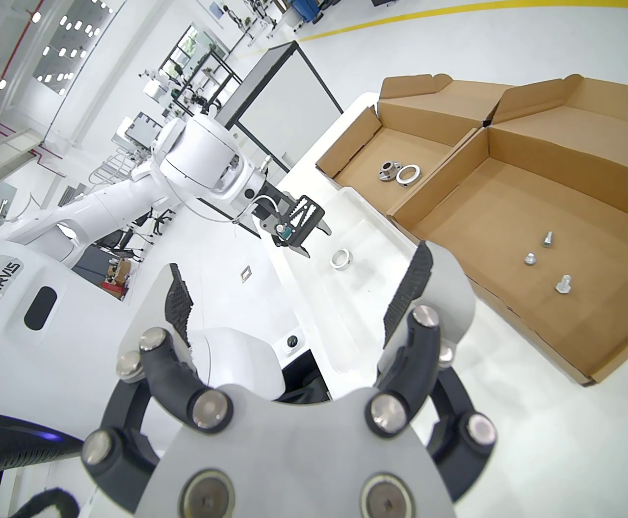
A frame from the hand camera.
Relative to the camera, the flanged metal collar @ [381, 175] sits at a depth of 21.5 in.
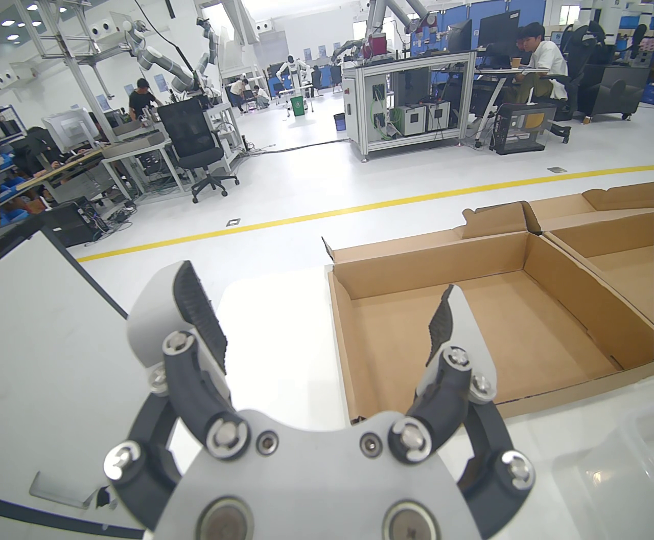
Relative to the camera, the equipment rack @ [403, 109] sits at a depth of 103.0 in.
